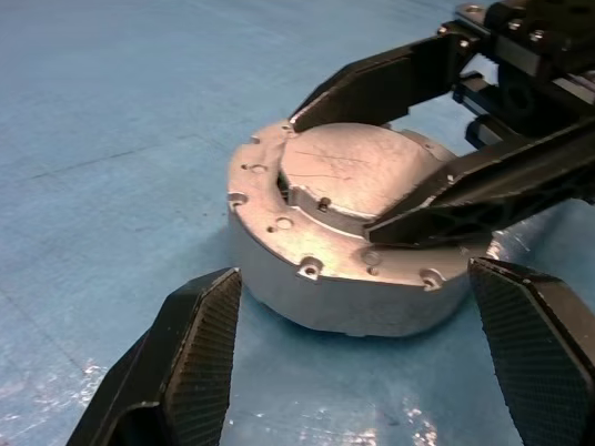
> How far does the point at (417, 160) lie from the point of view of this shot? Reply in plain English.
The z-distance from the camera to the point at (417, 160) is 0.147 metres.
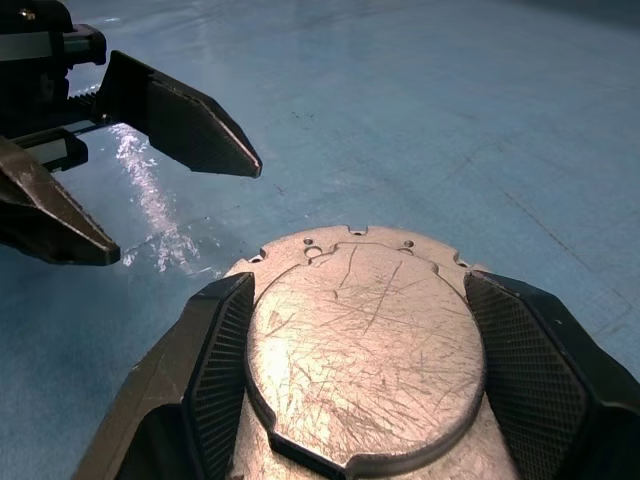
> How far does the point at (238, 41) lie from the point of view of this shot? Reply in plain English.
The z-distance from the camera to the point at (238, 41) is 0.398 metres.
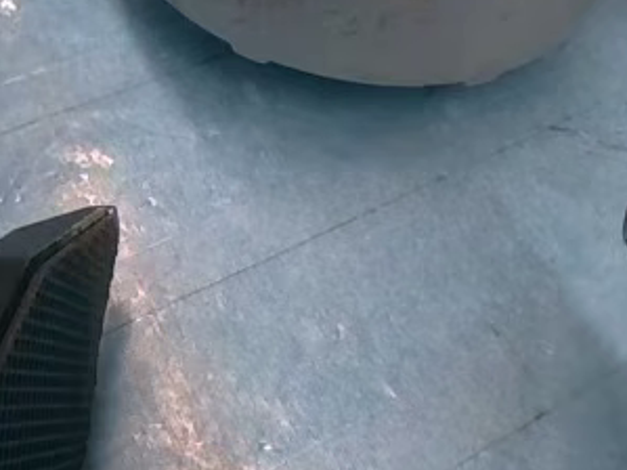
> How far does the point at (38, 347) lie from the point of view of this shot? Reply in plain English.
The z-distance from the camera to the point at (38, 347) is 0.077 metres.
